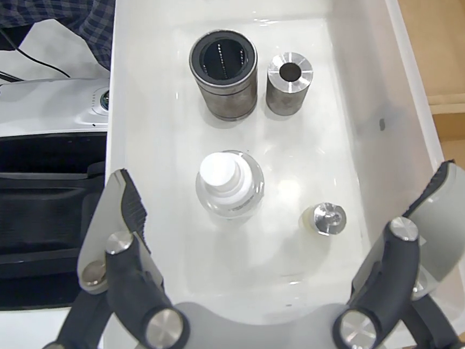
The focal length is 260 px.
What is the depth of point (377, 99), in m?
0.207
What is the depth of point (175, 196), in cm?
23.6
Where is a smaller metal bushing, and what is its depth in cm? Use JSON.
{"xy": [290, 71], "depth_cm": 21.4}
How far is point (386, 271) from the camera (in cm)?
7.3
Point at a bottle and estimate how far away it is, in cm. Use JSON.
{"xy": [230, 182], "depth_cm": 10.8}
